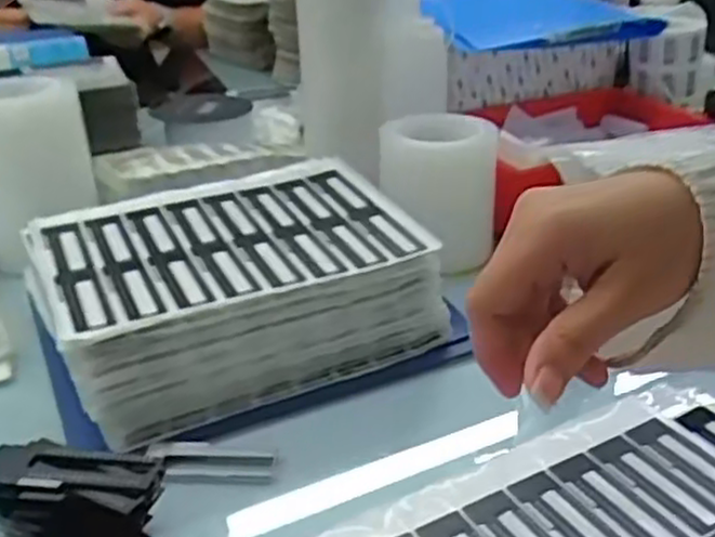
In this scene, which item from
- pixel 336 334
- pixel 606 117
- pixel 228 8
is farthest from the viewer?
pixel 228 8

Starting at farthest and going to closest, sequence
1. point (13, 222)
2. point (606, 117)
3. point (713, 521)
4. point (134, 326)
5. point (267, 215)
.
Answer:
1. point (606, 117)
2. point (13, 222)
3. point (267, 215)
4. point (134, 326)
5. point (713, 521)

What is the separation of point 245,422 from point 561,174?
1.190 feet

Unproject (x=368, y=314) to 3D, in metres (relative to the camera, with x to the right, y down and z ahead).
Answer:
(0.008, 0.034, 0.594)

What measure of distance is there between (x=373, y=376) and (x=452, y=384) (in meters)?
0.060

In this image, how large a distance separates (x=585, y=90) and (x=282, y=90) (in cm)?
50.8

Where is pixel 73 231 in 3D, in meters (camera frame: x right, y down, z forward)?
(-0.223, -0.029, 0.650)

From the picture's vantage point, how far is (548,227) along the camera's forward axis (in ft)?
1.027

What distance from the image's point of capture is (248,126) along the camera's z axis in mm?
1023

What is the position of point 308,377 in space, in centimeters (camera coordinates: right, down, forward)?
(-3.5, 7.9, 59.1)

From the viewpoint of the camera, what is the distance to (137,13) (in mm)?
1429

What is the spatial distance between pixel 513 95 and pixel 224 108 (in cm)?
36.2

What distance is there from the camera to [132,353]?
0.526m

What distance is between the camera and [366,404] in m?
0.581

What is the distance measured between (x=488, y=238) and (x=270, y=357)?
26.6 cm

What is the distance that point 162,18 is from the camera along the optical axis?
62.79 inches

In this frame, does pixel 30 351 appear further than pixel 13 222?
No

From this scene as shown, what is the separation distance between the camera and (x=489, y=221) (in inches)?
29.46

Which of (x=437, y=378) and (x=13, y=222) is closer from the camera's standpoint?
(x=437, y=378)

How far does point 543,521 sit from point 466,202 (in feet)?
1.151

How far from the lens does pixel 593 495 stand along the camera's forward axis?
0.467m

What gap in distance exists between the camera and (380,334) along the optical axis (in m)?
0.606

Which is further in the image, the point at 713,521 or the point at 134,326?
the point at 134,326
